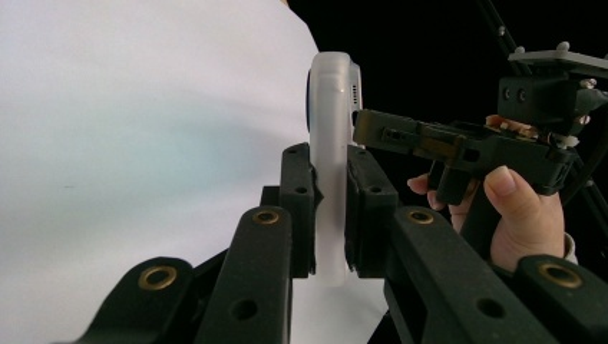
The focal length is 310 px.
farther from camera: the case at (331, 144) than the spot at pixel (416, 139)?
no

